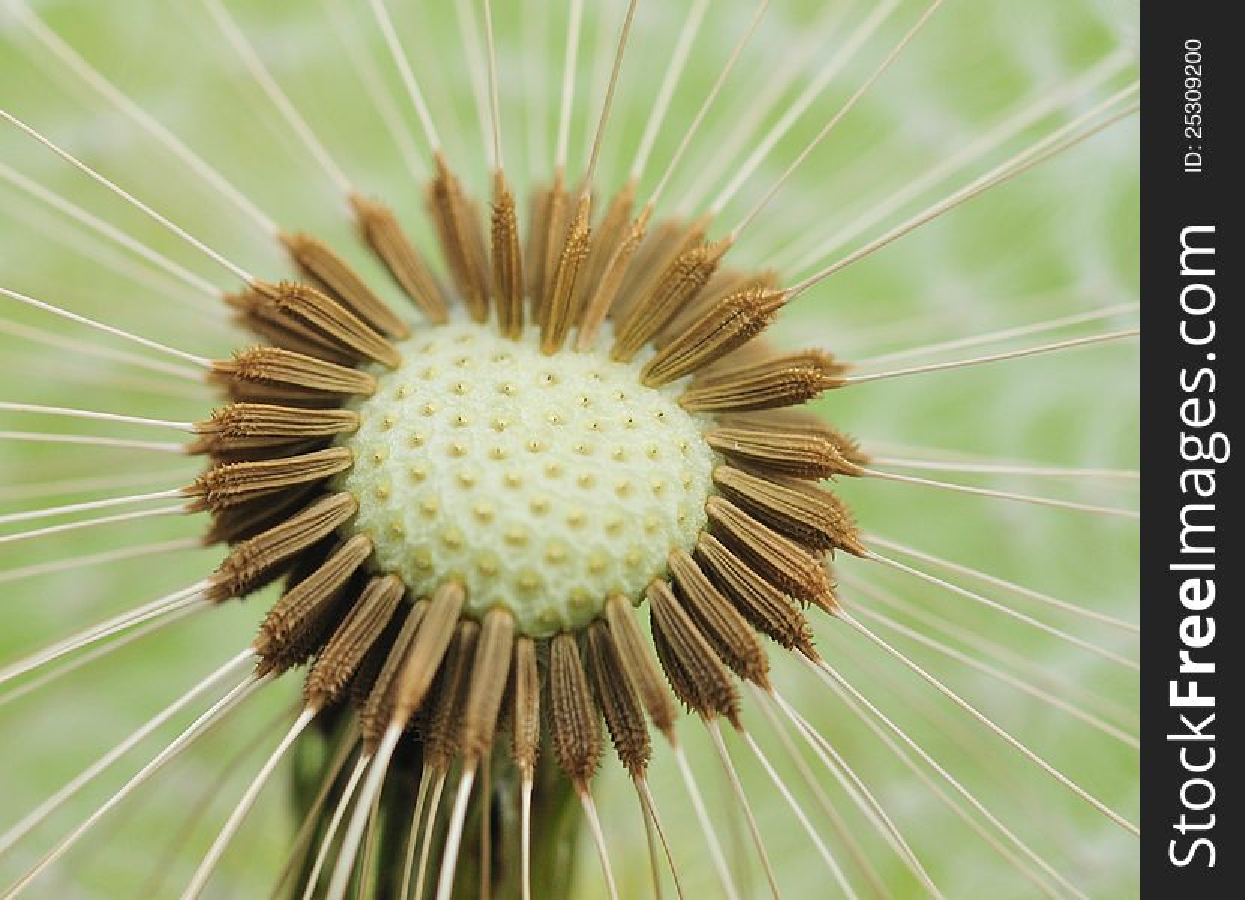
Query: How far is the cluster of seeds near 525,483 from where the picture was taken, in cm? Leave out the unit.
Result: 4.4
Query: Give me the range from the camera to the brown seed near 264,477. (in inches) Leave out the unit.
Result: 1.8
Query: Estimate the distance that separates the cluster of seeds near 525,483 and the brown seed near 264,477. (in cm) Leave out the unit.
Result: 0.6
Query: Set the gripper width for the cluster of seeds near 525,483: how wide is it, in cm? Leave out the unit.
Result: 1.3
